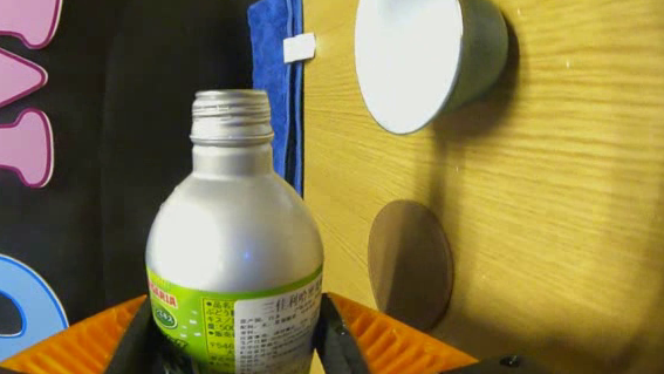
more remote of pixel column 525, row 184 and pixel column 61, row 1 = Pixel column 61, row 1.
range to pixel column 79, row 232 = 409 millimetres.
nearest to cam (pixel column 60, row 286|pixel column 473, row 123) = Pixel column 473, row 123.
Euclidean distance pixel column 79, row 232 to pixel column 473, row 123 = 471 millimetres.
